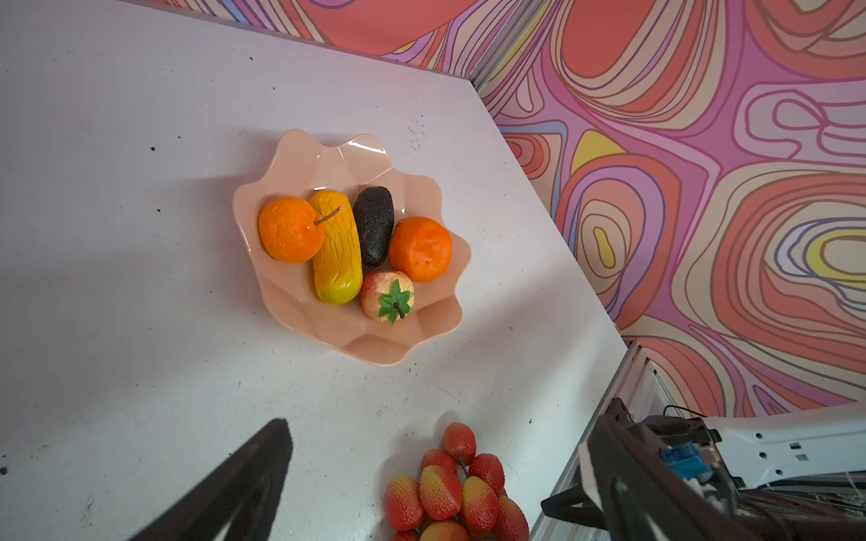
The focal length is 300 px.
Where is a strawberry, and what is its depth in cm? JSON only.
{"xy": [401, 502], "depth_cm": 25.4}
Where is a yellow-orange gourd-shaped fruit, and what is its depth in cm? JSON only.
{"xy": [338, 275], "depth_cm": 30.0}
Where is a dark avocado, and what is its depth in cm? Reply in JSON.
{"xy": [374, 205], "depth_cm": 36.4}
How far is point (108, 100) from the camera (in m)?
0.287
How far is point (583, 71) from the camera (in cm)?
64.1
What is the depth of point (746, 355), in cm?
56.4
